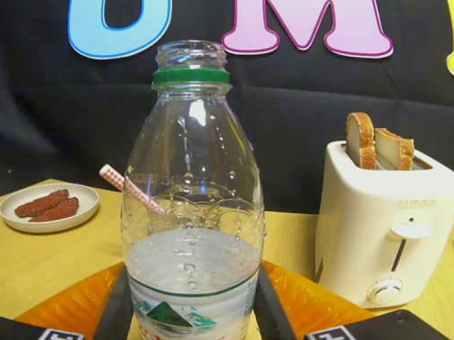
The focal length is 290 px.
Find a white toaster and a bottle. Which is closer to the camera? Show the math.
White toaster: at (386, 214), depth ≈ 17.9 cm
Bottle: at (193, 230), depth ≈ 9.9 cm
Compare the depths: 9.9 < 17.9
Closer to the camera: bottle
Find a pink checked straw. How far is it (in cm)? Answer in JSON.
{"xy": [110, 174], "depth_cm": 27.6}
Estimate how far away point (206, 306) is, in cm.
9.8
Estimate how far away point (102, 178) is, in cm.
70.9
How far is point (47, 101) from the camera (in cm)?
70.8
